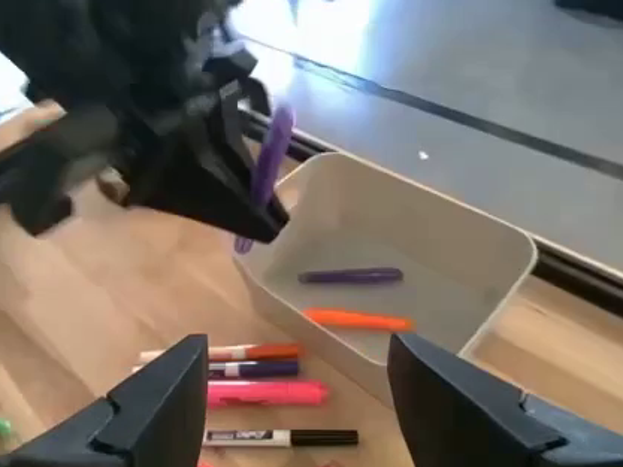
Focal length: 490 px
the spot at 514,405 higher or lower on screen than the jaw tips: Lower
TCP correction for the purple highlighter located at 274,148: Left 0 centimetres; up 3 centimetres
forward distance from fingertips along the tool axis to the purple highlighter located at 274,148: 13 centimetres
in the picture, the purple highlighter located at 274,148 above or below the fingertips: Above
